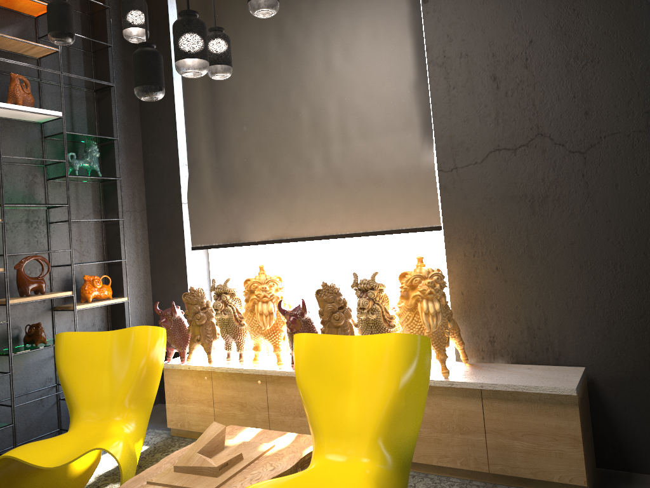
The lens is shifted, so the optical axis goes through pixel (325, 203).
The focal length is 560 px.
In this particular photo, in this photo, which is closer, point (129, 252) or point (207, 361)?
point (207, 361)

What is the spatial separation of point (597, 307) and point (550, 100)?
1129 millimetres

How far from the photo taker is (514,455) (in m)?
2.77

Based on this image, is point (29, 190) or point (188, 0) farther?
point (29, 190)

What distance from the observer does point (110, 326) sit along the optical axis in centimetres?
475

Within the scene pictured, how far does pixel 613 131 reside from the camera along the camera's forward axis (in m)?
2.91

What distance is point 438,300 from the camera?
294 centimetres

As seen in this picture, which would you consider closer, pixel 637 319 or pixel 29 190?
pixel 637 319

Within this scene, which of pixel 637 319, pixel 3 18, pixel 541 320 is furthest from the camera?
pixel 3 18

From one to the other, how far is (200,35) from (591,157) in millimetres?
2109

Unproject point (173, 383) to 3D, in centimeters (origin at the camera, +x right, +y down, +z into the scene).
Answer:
(-107, 127, 396)

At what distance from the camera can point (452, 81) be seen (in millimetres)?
3347

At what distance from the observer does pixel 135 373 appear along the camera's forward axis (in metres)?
3.24

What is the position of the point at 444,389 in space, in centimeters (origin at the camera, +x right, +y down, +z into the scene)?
(63, 98, 296)

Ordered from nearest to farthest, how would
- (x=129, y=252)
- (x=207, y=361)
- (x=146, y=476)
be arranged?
(x=146, y=476) → (x=207, y=361) → (x=129, y=252)

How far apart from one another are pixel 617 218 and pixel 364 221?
158cm

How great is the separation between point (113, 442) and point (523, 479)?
202 centimetres

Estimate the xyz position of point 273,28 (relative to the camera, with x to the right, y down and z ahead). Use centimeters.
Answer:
(-39, -133, 428)

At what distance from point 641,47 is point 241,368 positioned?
9.22ft

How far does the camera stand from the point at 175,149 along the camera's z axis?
15.7 feet

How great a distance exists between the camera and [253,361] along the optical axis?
11.9ft

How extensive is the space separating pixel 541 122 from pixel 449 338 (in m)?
1.28

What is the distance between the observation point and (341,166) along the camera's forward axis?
3972mm
